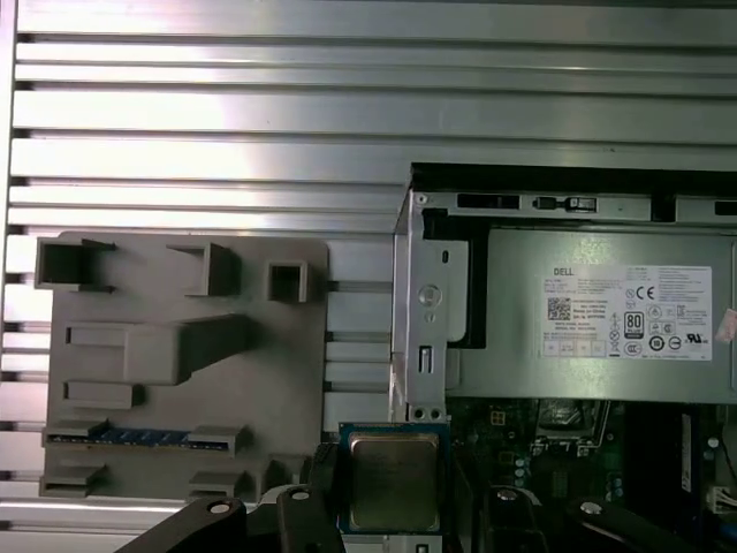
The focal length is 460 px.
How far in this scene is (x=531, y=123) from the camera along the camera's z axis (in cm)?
36.7

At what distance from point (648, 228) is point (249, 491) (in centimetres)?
32.2

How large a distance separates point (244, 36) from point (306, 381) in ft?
0.94

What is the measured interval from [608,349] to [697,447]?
18.2cm

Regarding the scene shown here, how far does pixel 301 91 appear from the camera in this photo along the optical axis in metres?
0.37

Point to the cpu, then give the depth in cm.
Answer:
[394,482], 14.6 cm

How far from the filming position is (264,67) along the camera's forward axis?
14.59 inches

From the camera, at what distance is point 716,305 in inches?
8.04

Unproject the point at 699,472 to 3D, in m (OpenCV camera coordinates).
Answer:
(0.228, 0.132, 0.311)

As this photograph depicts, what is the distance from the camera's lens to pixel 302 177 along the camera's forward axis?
1.206ft

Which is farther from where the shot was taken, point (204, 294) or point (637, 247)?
point (204, 294)

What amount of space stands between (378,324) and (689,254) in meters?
0.21

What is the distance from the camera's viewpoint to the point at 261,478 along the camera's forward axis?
31.8 cm

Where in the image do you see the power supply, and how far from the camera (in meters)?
(518, 347), 0.205 meters

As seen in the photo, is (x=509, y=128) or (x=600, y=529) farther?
(x=509, y=128)

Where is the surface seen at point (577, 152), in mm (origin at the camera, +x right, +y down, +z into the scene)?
(169, -105, 366)

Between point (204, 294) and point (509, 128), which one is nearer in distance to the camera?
point (204, 294)

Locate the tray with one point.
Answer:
(174,347)

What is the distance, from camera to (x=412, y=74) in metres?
0.37

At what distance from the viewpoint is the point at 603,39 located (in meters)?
0.37
